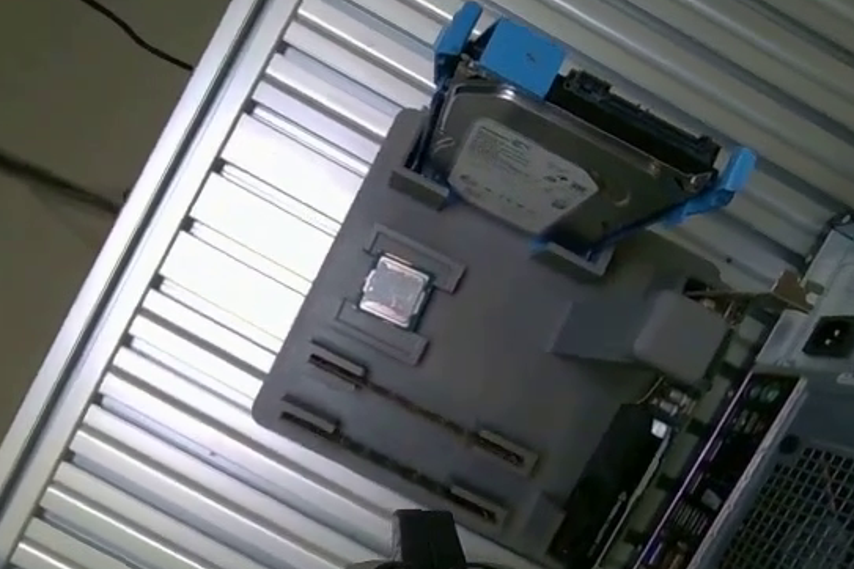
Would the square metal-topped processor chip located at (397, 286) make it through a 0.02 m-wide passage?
nope
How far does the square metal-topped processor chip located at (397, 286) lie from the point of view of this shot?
0.355 m
